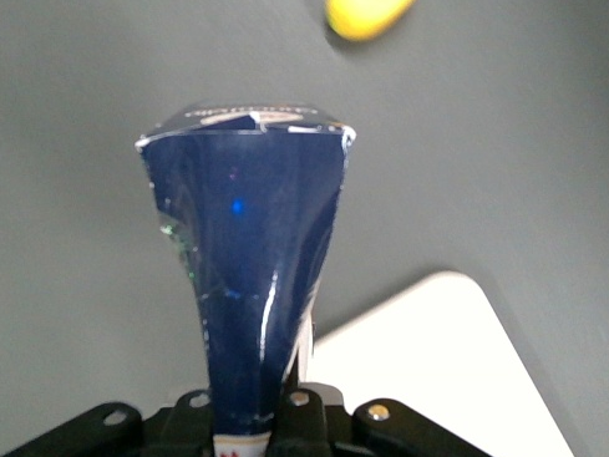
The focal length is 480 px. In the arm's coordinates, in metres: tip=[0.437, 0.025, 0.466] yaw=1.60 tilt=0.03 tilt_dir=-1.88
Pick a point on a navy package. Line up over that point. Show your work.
Navy package: at (252, 257)
Where the gripper would land: (286, 208)
Offset right in the picture ≈ 0.005 m, ignoring height (the point only appears left of the landing spot because of the viewpoint)
Offset up in the picture ≈ 0.048 m, ignoring height (the point only appears below the landing spot because of the viewpoint)
Picture right, in the arm's axes = (cos(yaw), sin(yaw)) = (cos(1.60), sin(1.60)) = (-0.029, 1.000)
Picture up, in the arm's axes = (-sin(yaw), cos(yaw)) = (-1.000, -0.029)
Move = offset right × picture right + offset up × picture up = 0.005 × (-0.029, 1.000) + 0.048 × (-1.000, -0.029) = (-0.048, 0.004) m
Target = tip + move = (0.437, 0.025) + (-0.048, 0.004) = (0.389, 0.029) m
Length of the move = √((-0.048)² + 0.004²) = 0.048 m
Already lined up (within 0.02 m)? 0.048 ≥ 0.02, so no
